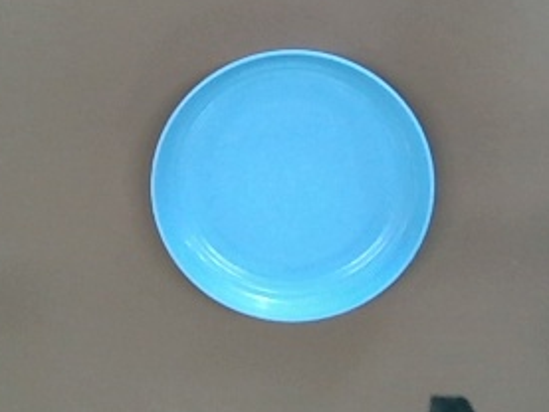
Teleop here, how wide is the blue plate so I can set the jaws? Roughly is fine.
Roughly 201 millimeters.
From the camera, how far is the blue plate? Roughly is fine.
Roughly 559 millimeters.
